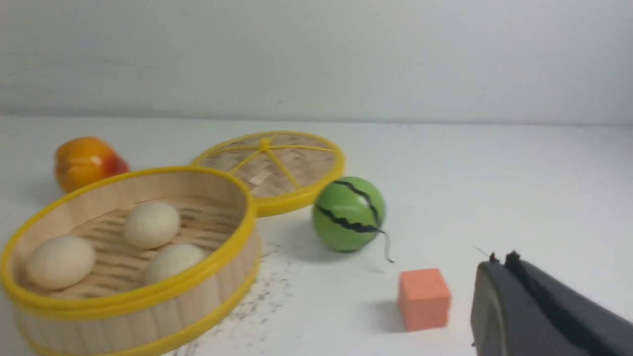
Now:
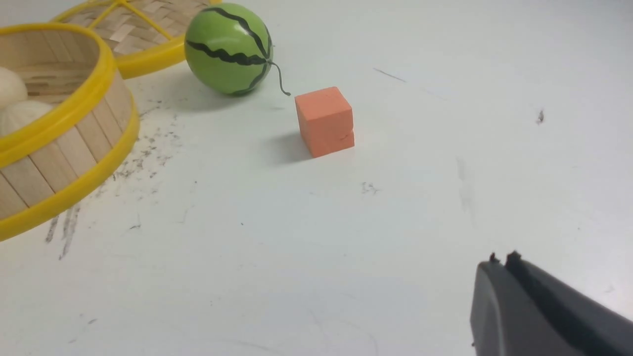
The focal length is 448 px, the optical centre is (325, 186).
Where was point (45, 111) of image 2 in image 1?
[198, 258]
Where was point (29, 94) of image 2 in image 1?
[180, 226]
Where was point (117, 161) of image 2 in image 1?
[236, 302]
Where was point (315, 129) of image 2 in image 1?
[414, 308]
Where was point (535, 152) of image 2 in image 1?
out of view
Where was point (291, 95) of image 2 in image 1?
[394, 264]
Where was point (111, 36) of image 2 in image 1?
[250, 179]
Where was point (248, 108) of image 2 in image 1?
[354, 267]
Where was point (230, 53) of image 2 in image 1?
[350, 222]
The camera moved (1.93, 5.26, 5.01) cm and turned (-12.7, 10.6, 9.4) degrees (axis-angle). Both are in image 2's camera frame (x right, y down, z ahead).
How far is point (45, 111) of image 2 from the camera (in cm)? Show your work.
In image 1: (198, 258)
Lens distortion: small
Without the rotation = (198, 258) rotated by (12.7, -10.6, -9.4) degrees = (112, 188)
Shift in y = 188 - 111 = 77 px
Pixels from centre = 188 - 186 = 2 px
Depth = (focal length · move down - pixels from centre · move ahead) / shift = (448 · 5.26 - 2 · 5.01) / 77 = (2356.48 - 10.02) / 77 = 2346.46 / 77 = 30.5 cm
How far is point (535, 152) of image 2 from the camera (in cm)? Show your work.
In image 1: out of view, so can't triangulate
Depth by eye ≈ 32.7 cm
